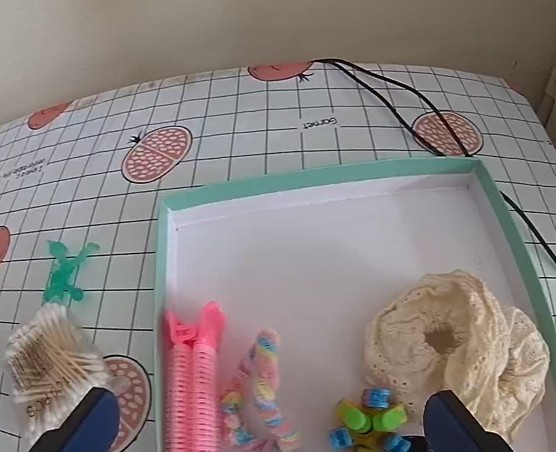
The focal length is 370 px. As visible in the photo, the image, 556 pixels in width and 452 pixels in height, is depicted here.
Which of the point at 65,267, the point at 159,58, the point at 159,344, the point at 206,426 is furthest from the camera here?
the point at 159,58

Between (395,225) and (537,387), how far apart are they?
14.2 centimetres

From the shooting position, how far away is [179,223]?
257mm

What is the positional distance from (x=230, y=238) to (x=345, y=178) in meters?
0.089

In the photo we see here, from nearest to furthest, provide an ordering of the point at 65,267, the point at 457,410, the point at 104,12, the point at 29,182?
1. the point at 457,410
2. the point at 65,267
3. the point at 29,182
4. the point at 104,12

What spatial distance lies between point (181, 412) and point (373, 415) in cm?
9.6

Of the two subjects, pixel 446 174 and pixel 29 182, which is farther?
pixel 29 182

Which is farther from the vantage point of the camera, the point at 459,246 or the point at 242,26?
the point at 242,26

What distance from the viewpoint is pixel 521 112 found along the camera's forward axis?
315 mm

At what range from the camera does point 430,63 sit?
408 millimetres

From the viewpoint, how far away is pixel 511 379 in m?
0.154

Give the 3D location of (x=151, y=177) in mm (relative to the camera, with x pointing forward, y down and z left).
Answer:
(298, -44, 106)

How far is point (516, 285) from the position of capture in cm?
20.4

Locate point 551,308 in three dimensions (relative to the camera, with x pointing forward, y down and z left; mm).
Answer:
(203, 49, -194)

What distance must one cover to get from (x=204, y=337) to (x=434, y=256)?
0.156 m

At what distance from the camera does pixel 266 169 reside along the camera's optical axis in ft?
0.946

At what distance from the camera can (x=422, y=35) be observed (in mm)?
380

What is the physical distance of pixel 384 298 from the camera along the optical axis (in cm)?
21.8

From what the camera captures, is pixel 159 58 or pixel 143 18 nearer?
pixel 143 18

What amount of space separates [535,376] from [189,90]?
1.258 ft

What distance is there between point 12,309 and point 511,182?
1.406 feet

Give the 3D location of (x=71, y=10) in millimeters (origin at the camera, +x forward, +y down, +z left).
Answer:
(347, -279, 246)

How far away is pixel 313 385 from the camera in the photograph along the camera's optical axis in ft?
0.631
